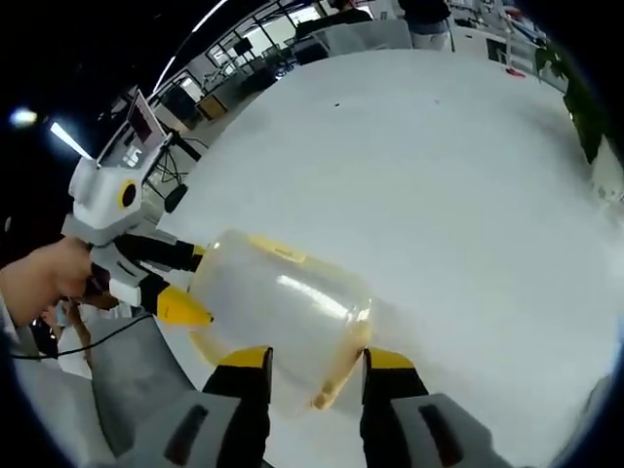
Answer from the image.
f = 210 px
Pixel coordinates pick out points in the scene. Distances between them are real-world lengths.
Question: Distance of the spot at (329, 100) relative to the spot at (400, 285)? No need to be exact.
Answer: 44 cm

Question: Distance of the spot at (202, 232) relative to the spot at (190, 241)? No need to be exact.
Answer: 4 cm

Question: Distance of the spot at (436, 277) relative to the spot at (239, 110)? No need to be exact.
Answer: 453 cm

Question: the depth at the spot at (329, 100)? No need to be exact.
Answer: 39 cm

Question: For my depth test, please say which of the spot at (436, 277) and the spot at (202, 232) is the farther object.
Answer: The spot at (202, 232)

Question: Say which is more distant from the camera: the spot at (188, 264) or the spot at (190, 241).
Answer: The spot at (190, 241)

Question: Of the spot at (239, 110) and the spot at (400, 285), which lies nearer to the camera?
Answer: The spot at (400, 285)

